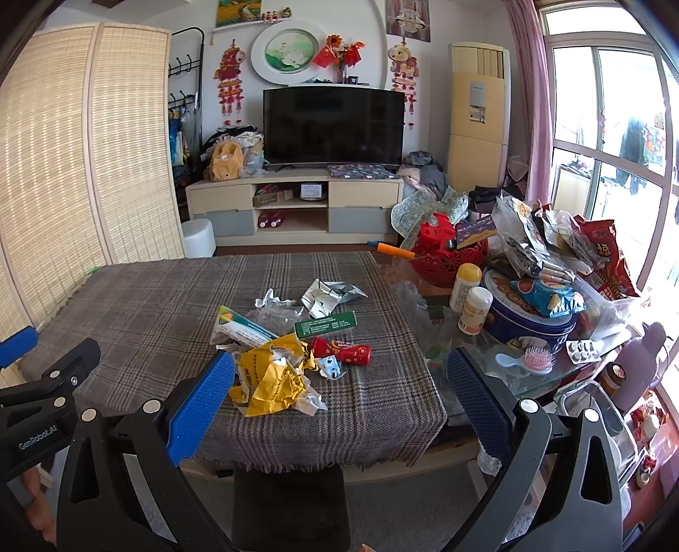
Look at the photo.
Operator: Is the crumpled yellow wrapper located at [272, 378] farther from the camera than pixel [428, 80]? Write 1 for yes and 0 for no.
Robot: 0
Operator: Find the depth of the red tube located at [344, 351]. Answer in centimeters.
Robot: 38.5
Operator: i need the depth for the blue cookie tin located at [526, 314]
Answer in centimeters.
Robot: 39.1
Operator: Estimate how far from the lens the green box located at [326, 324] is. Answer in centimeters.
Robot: 39.0
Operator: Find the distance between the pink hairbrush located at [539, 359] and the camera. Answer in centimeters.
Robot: 35.1
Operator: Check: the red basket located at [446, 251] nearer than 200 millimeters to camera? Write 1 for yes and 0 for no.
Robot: 0
